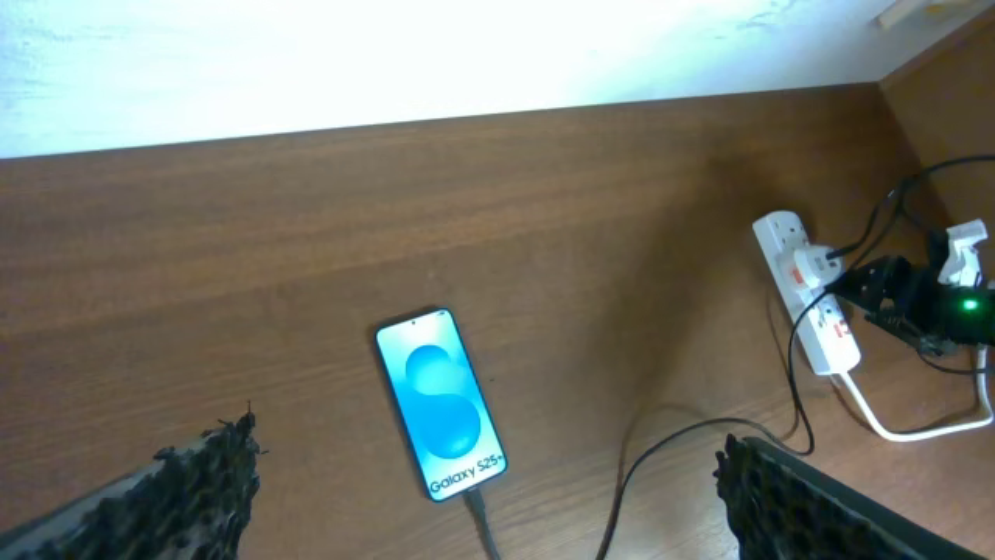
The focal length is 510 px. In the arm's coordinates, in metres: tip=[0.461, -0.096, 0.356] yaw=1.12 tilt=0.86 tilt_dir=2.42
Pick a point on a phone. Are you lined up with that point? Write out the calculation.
Phone: pixel (457, 450)
Spot straight below the gripper: (367, 470)
Gap right in the image ≈ 0.075 m
Gap up in the image ≈ 0.017 m
Image right, in the arm's axes = (cos(yaw), sin(yaw)) = (cos(1.12), sin(1.12)) = (0.436, 0.900)
Image up, in the arm's axes = (-sin(yaw), cos(yaw)) = (-0.900, 0.436)
Move = gap right × image right + gap up × image up = 0.075 × (0.436, 0.900) + 0.017 × (-0.900, 0.436) = (0.017, 0.075) m
Target = tip + move = (0.461, -0.096) + (0.017, 0.075) = (0.478, -0.021) m
Length of the move = √(0.017² + 0.075²) = 0.077 m
Lined up (within 0.02 m)? 0.077 ≥ 0.02, so no
